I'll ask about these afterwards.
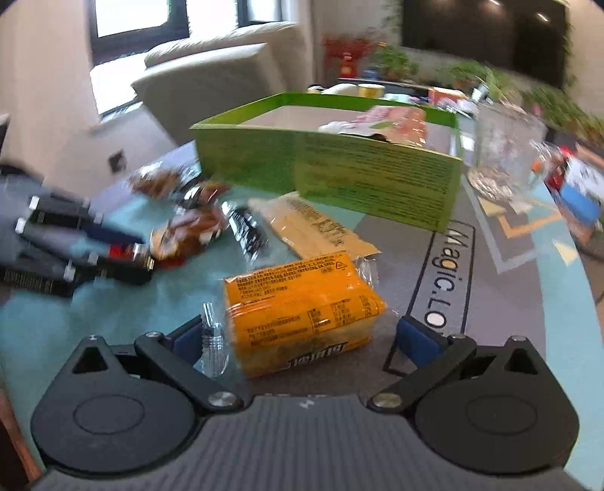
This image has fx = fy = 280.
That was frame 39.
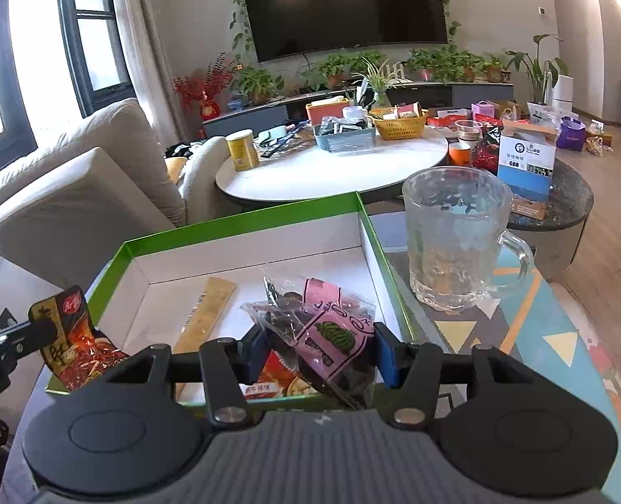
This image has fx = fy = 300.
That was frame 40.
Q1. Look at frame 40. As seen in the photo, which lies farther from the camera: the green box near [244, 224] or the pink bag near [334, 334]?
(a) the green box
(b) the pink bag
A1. a

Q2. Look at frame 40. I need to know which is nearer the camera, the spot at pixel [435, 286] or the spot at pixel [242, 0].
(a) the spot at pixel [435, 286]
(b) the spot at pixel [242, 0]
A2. a

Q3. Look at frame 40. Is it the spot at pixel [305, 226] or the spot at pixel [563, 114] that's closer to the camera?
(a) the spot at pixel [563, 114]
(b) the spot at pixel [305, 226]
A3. b

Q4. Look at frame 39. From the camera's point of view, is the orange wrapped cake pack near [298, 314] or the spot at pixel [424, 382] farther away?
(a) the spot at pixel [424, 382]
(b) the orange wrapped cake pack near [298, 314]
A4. b

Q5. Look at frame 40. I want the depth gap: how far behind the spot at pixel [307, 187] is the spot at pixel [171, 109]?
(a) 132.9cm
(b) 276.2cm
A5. a

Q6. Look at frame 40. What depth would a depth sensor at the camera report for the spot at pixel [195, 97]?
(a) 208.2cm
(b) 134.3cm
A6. a

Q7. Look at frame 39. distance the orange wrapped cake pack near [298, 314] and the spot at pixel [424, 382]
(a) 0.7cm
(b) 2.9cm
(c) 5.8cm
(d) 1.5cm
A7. c

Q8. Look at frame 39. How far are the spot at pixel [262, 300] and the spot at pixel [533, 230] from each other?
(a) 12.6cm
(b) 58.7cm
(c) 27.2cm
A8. c

